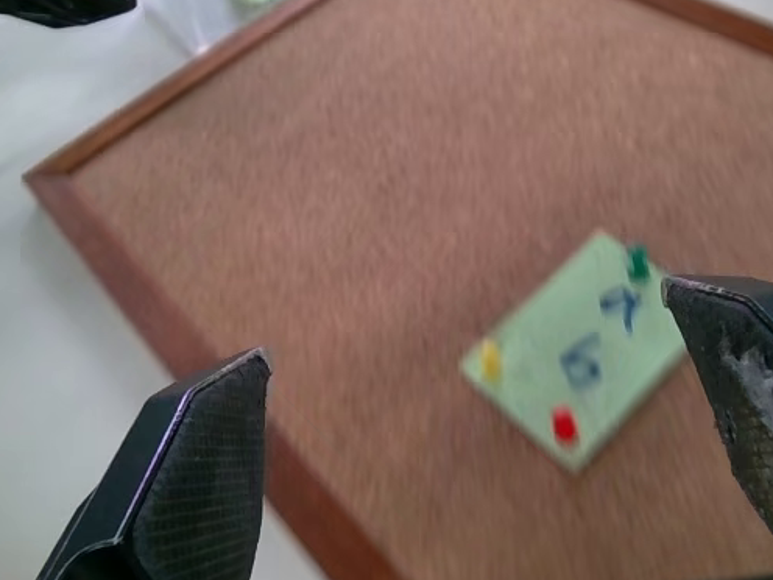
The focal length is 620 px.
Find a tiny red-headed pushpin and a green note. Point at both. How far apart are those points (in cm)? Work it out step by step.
Tiny red-headed pushpin: pixel (563, 420), depth ≈ 20.4 cm
Green note: pixel (591, 345), depth ≈ 21.6 cm
Offset in the image plane ≈ 2.7 cm
Depth offset = 21.6 - 20.4 = 1.2 cm
Straight-line distance = √(offset in the image plane² + depth offset²) = √(2.7² + 1.2²) = 3.0 cm
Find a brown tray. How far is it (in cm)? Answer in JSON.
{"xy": [359, 181], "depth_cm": 27.6}
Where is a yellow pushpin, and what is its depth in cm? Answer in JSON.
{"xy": [490, 354], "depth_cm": 22.1}
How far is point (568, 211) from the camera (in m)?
0.249
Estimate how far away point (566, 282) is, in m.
0.231
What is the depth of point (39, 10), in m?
0.207
